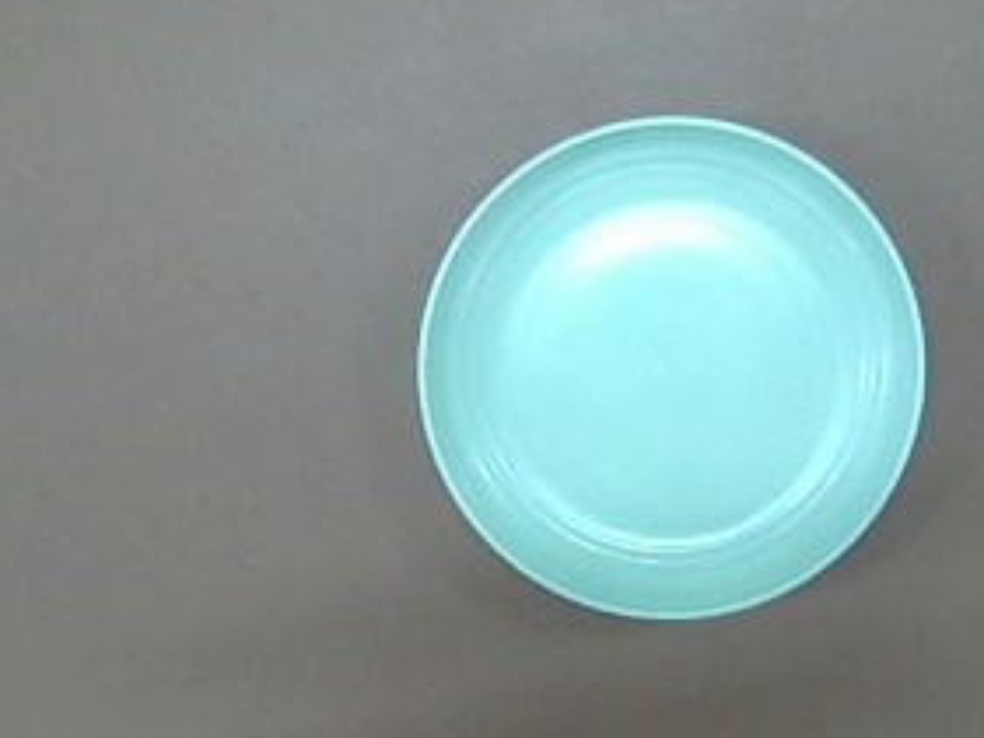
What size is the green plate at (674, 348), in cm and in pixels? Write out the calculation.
True span: about 19.7 cm
Opposite edges: (418, 367), (922, 367)
Apparent span = 922 - 418 = 504 px
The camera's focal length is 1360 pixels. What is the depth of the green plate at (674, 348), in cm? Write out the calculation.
Depth = focal length * true span / apparent span = 1360 * 19.7 / 504 = 53.2 cm
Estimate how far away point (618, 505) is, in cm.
55.3
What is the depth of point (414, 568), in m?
0.568
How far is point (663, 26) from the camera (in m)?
0.540
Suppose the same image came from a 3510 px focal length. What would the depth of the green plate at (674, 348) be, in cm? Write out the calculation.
Depth = focal length * true span / apparent span = 3510 * 19.7 / 504 = 137.2 cm
